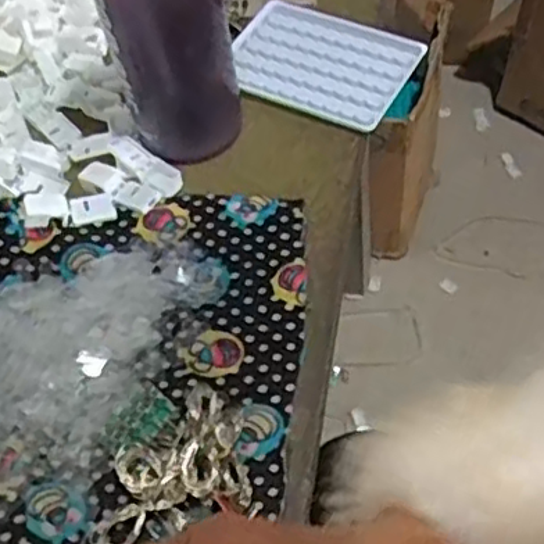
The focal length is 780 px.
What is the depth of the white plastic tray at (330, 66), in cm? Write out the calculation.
Endpoints: (236, 36), (400, 91)
Actual span ≈ 12.4 cm
Span in the image = sqrt((400 - 236)^2 + (91 - 36)^2) = 173 px
Depth = focal length * actual span / span in the image = 780 * 12.4 / 173 = 55.9 cm
